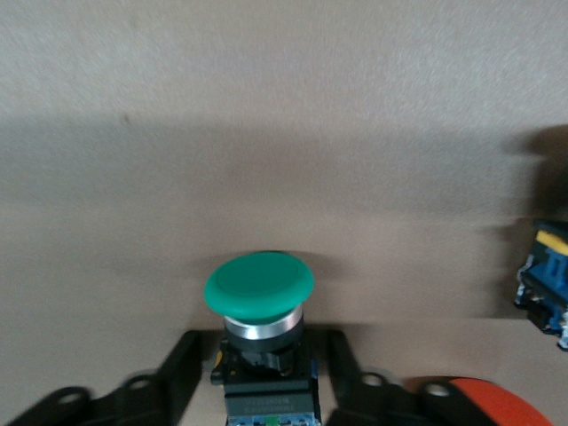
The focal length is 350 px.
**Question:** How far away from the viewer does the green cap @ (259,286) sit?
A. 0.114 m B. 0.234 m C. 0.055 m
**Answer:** A

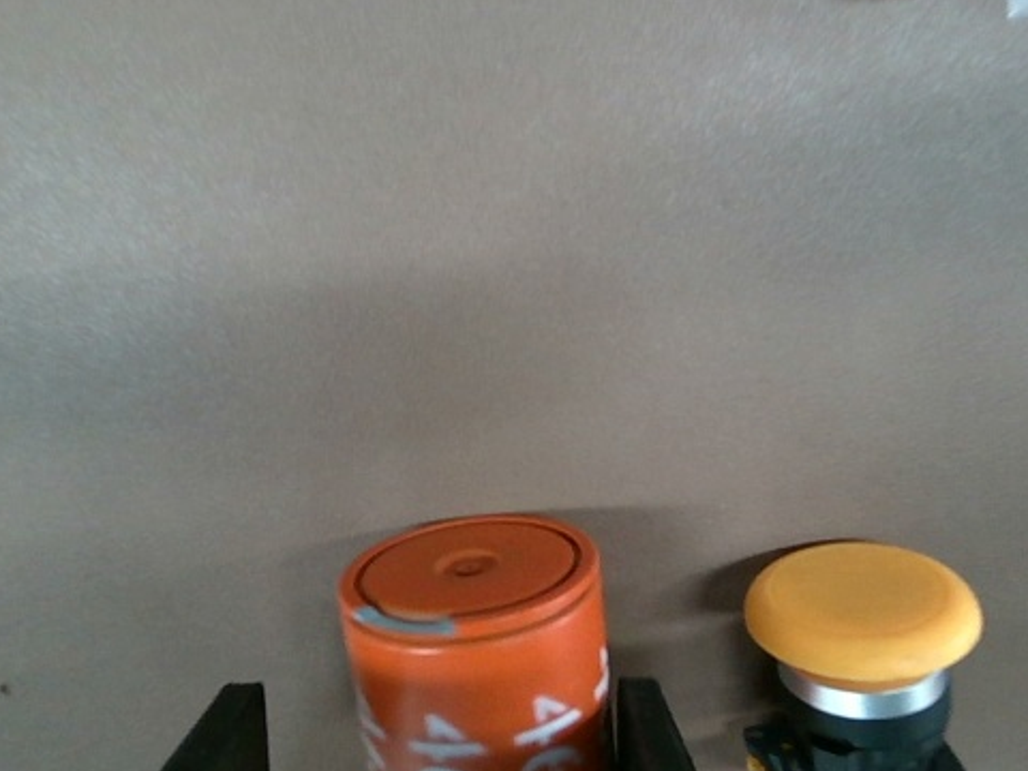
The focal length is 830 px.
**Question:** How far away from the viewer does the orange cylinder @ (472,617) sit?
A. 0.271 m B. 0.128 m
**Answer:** B

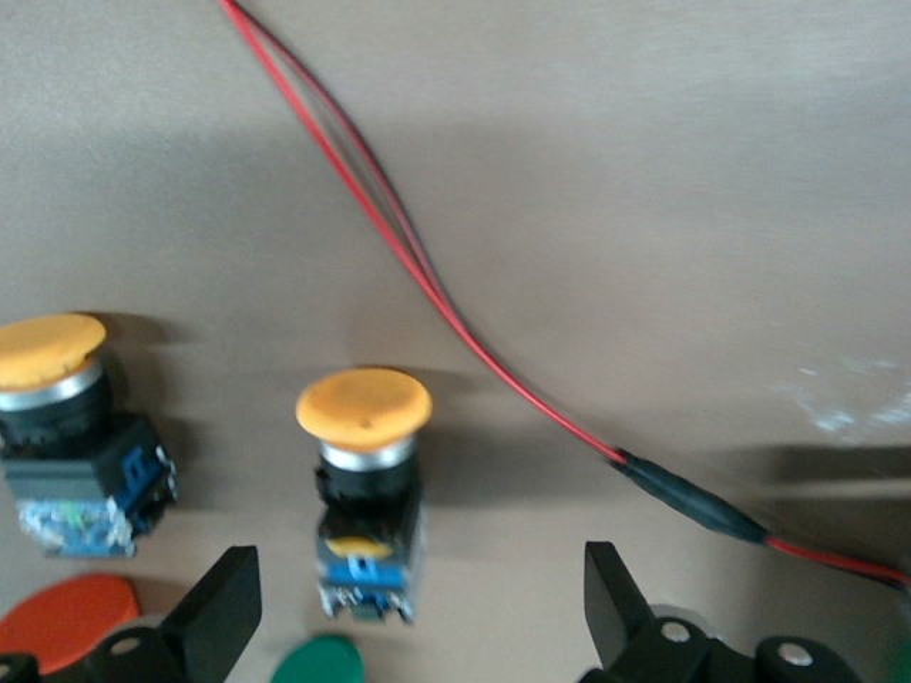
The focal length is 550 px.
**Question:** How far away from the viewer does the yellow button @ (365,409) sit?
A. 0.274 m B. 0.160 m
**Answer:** B

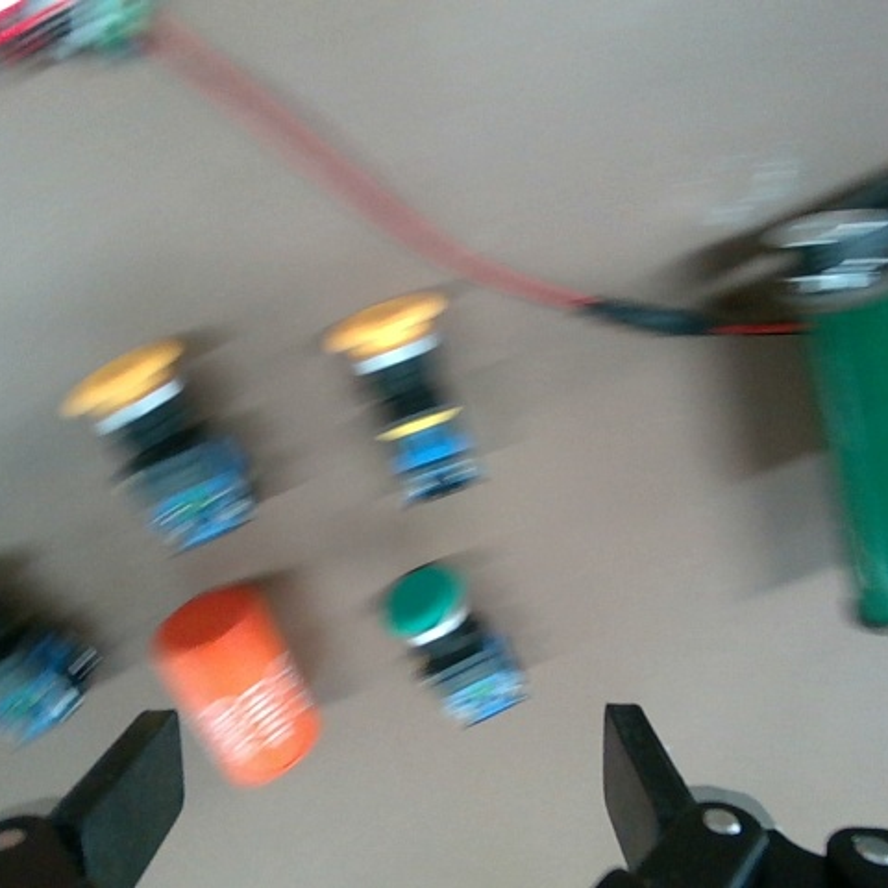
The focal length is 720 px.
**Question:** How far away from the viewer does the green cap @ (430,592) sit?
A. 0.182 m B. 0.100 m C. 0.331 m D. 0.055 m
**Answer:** C

